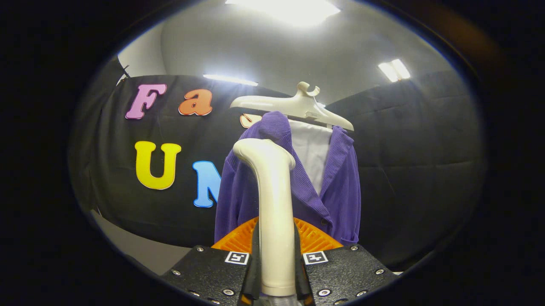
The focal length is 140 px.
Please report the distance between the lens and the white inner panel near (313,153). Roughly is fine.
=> 30 centimetres
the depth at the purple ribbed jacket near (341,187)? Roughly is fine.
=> 30 centimetres
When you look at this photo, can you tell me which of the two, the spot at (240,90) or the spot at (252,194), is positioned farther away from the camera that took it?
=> the spot at (240,90)
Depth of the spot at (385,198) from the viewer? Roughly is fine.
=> 53 centimetres
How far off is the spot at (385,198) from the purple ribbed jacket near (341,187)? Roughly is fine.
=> 50 centimetres
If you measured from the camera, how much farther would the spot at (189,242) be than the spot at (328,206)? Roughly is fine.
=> 28 centimetres
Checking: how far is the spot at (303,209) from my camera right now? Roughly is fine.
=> 25 centimetres
